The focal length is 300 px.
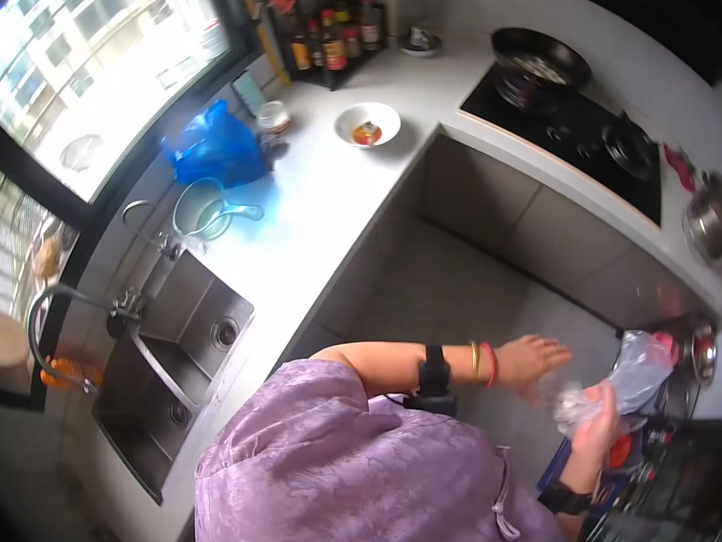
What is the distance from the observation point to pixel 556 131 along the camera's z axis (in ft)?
2.42

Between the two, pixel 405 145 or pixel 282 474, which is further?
pixel 405 145

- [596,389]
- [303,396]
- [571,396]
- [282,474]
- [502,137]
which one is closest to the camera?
[282,474]

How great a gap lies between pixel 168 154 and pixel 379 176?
0.61 metres

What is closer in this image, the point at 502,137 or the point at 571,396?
the point at 571,396

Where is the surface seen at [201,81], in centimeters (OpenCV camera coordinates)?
(-49.3, -54.9, 68.0)

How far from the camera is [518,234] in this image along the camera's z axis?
1124mm

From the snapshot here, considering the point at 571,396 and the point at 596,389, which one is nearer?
the point at 596,389

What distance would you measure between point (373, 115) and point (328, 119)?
0.14 metres

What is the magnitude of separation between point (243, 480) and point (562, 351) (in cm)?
43.4

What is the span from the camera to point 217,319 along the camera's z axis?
90.7 cm

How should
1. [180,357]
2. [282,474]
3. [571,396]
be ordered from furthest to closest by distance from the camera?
[180,357] > [571,396] > [282,474]

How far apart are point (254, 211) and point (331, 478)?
617 millimetres

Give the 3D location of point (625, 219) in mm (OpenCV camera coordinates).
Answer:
(789, -149, 640)

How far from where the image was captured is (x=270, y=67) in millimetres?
846

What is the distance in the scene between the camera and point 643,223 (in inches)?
24.60

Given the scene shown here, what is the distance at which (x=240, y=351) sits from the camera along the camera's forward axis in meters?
0.66

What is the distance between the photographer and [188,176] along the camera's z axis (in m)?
0.72

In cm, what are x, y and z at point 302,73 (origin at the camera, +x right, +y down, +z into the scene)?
(-24.3, -74.0, 95.9)

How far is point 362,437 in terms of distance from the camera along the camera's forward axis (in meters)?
0.21

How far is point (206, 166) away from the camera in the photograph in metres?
0.73

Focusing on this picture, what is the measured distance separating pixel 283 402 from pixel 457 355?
0.741ft

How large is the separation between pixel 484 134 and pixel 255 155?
0.67m
